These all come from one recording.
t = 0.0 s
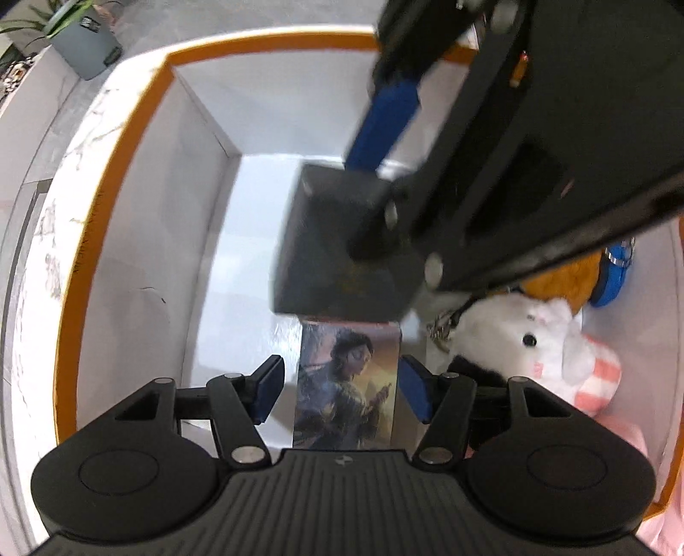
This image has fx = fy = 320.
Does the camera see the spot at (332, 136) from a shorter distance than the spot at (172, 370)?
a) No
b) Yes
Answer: a) No
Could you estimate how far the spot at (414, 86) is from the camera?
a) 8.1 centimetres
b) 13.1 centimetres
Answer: b) 13.1 centimetres
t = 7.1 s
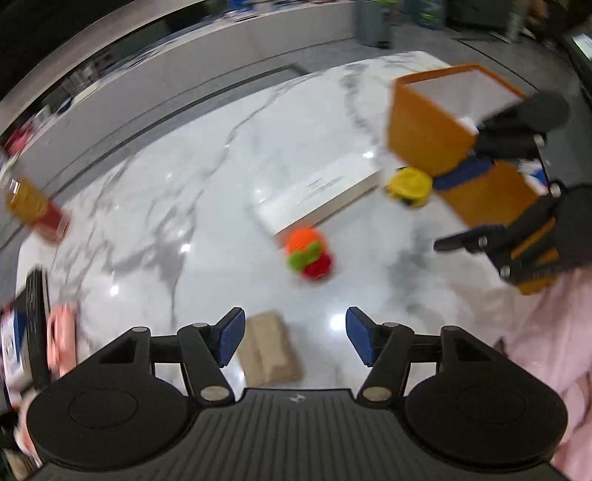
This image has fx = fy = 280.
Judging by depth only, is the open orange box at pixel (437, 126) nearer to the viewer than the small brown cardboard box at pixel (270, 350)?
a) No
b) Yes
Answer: a) No
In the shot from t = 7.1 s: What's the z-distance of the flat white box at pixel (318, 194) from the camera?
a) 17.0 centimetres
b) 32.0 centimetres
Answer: b) 32.0 centimetres
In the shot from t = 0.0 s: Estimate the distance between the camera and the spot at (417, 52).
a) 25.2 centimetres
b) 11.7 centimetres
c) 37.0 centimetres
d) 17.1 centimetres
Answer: b) 11.7 centimetres
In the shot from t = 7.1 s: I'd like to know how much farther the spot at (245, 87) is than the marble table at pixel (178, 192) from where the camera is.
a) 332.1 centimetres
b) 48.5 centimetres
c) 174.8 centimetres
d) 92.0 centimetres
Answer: d) 92.0 centimetres
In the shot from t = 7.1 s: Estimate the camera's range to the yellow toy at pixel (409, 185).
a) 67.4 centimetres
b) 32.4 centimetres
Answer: b) 32.4 centimetres
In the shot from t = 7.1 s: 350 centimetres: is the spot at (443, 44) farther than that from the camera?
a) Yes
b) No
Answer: b) No
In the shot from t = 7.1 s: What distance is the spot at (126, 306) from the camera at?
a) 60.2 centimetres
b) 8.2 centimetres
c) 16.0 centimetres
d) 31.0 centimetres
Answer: d) 31.0 centimetres
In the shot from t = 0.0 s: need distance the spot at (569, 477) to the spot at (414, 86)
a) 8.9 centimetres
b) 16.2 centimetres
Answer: b) 16.2 centimetres
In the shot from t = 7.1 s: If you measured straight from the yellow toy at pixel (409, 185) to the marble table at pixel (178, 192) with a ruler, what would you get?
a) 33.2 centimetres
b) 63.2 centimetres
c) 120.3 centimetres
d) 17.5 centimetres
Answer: a) 33.2 centimetres
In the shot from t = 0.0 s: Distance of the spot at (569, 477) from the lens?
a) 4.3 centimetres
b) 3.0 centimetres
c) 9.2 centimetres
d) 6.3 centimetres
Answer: a) 4.3 centimetres
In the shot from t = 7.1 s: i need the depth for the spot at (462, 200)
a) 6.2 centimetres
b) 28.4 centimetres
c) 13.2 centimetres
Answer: b) 28.4 centimetres
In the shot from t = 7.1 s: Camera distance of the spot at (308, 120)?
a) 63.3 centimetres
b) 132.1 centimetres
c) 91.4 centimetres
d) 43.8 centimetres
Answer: d) 43.8 centimetres
